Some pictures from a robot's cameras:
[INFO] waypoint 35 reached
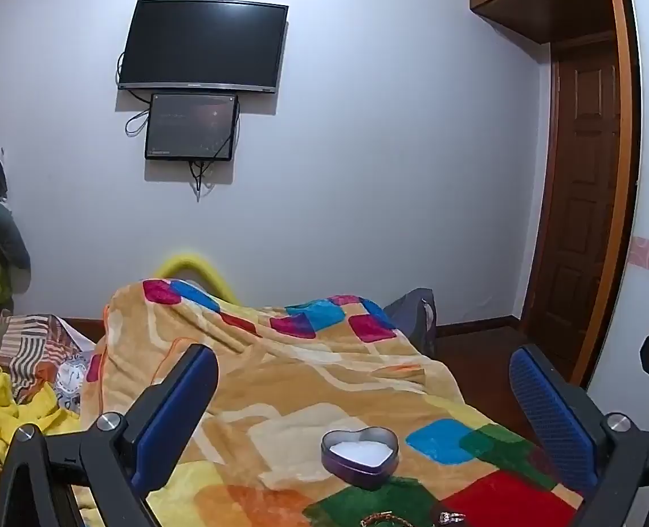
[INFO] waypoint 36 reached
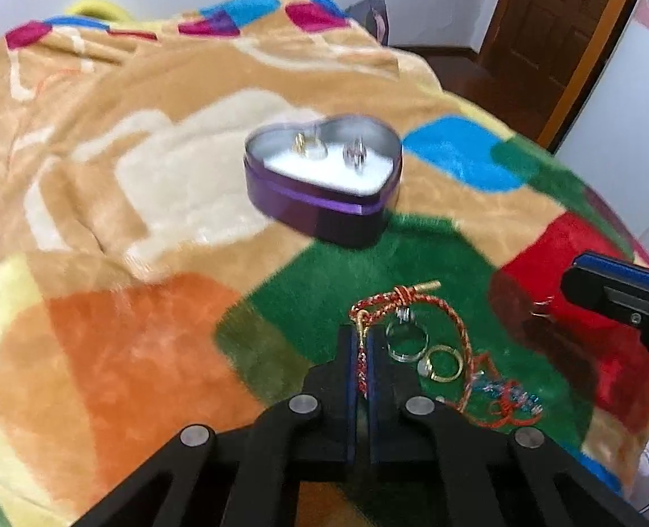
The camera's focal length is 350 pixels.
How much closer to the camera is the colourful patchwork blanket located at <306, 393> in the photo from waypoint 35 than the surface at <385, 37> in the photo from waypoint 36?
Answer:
0.68 m
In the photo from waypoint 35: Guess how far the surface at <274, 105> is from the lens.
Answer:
1.46 m
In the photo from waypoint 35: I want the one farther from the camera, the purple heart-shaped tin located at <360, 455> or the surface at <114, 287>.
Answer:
The surface at <114, 287>
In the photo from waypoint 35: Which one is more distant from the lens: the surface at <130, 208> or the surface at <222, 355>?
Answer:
The surface at <130, 208>
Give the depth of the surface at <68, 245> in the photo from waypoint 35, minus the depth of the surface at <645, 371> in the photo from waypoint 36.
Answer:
1.20 m
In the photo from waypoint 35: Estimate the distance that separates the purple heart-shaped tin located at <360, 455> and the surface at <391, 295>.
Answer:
1.52 m
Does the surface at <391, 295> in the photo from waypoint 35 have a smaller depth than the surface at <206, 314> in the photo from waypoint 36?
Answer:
No
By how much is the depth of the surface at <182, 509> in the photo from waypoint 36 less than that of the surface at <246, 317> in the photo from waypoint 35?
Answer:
0.90 m
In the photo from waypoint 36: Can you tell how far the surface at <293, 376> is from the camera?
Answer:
0.15 m
